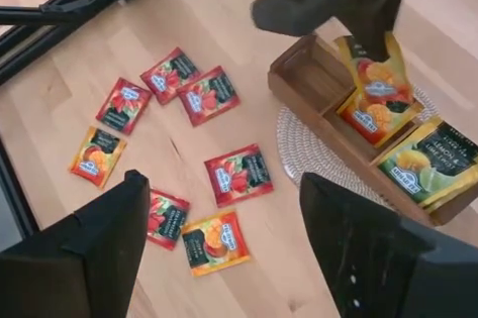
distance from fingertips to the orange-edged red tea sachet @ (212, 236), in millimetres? 327 mm
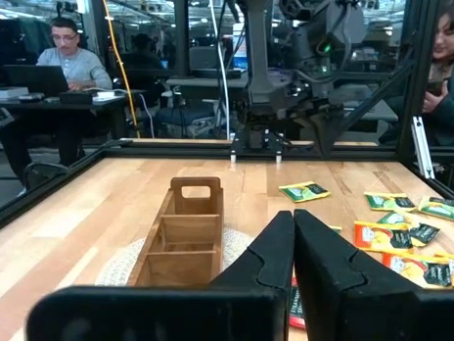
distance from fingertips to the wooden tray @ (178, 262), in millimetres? 236 mm
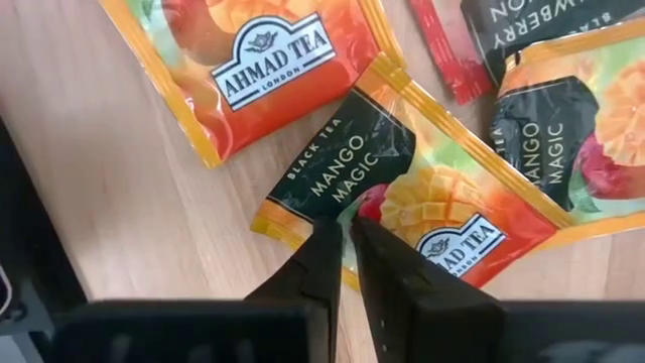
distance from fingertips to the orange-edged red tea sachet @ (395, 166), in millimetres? 29 mm
